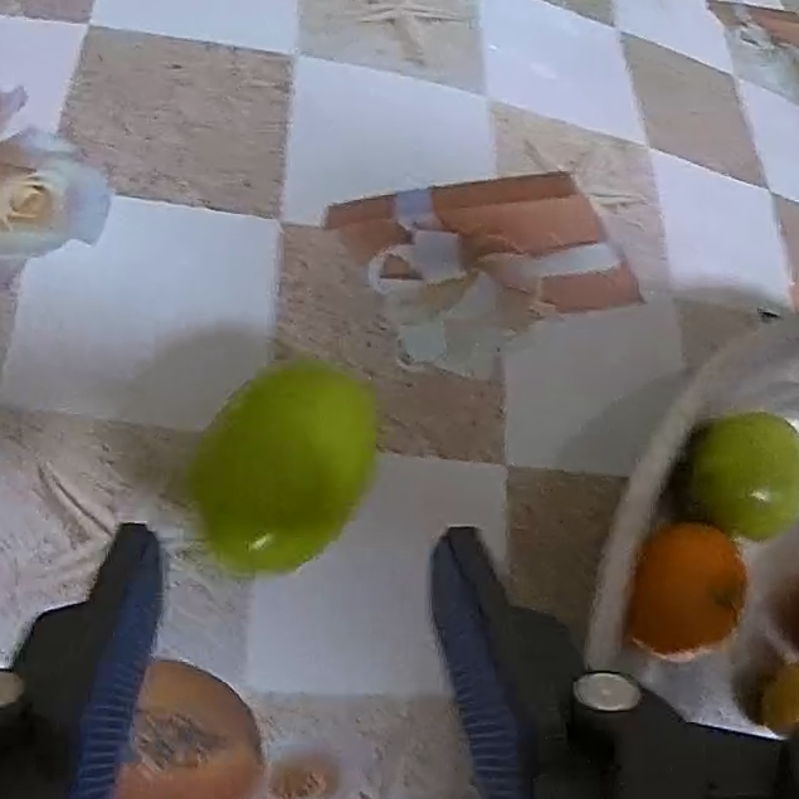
The loose green apple measures 0.036 m across.
The distance from the camera to the loose green apple is 0.156 m.
